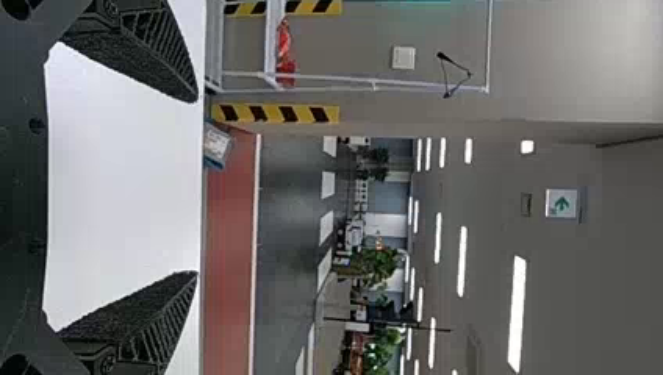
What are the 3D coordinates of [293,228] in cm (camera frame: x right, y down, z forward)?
(-50.1, 55.9, 442.4)

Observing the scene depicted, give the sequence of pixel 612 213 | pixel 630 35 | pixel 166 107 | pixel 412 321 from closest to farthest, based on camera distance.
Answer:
pixel 166 107 → pixel 630 35 → pixel 612 213 → pixel 412 321

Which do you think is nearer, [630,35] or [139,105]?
[139,105]

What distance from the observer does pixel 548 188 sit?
3227mm

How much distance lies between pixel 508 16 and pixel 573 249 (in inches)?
78.61

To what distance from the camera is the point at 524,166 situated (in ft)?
12.358

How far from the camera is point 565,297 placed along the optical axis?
2.839m

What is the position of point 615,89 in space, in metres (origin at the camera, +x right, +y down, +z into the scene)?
(1.497, -0.509, 1.769)

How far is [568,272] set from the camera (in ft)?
9.216

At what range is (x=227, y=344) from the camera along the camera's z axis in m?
2.630

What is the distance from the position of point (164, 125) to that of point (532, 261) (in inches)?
153.92

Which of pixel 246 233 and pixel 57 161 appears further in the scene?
pixel 246 233

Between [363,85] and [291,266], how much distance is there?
10.081 feet

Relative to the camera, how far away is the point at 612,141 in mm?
2279

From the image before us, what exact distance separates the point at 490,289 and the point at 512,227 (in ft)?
3.722

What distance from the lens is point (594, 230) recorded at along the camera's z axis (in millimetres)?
2499

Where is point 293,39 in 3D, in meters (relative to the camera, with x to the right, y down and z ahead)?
(-0.228, -0.868, 2.002)

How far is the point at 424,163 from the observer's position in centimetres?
1069.9

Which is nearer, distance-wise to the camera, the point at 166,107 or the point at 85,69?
the point at 85,69

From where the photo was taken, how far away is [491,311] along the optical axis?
449.6 cm

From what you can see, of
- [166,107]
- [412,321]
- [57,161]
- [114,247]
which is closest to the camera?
[57,161]

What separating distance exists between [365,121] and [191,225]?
1656mm

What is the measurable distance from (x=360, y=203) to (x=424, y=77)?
1010.8cm
